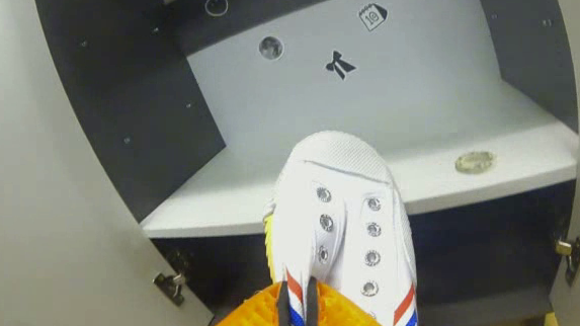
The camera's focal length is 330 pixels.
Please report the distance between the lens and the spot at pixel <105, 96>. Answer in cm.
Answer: 36.3 centimetres
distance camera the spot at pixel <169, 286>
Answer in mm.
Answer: 370 millimetres
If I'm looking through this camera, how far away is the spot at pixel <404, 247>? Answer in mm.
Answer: 155 millimetres
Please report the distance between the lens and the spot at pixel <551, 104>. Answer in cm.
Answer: 24.4 centimetres
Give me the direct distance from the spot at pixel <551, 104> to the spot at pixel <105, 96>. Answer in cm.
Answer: 52.0 centimetres
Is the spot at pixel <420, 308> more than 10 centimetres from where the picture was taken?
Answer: Yes
